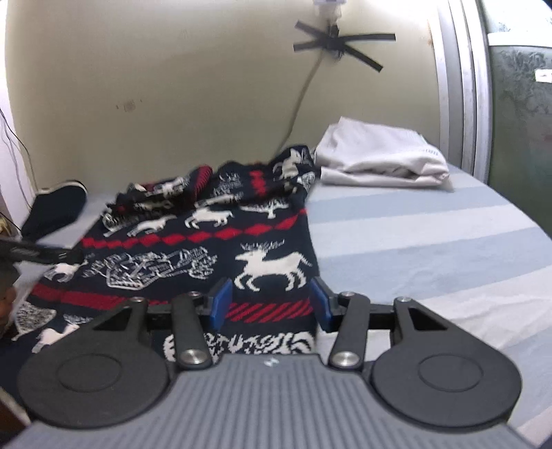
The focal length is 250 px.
Along the viewing direction, how far away is point [166, 268]? Report lengths in cm. Digits only.
26.7
From point [324, 264], how far is point [343, 199]? Report lengths in cm. Digits only.
13.5
Find how much deeper point [289, 203] is than point [324, 264] in this image. Report lengths in cm. Digits only.
10.1
Say how far point [425, 190] is from point [166, 268]. Report lengths in cm. Digits only.
35.4
Which has the larger depth value, point [425, 190] or point [429, 235]?
point [425, 190]
